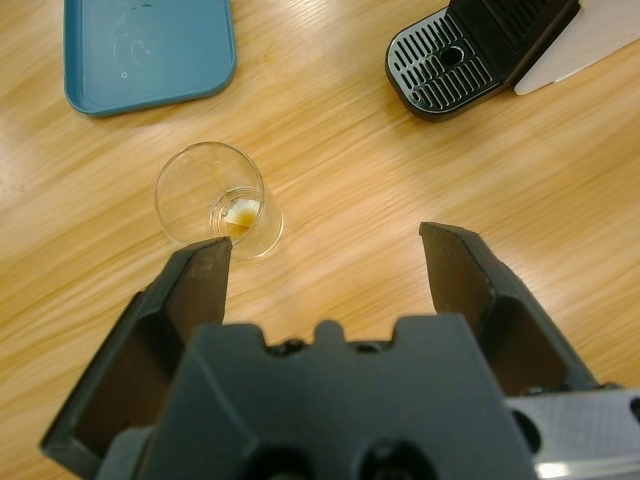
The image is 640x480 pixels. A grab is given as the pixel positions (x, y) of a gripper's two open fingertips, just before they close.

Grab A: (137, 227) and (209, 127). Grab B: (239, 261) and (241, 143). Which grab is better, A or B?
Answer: B

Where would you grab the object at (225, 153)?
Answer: [[186, 257], [258, 155]]

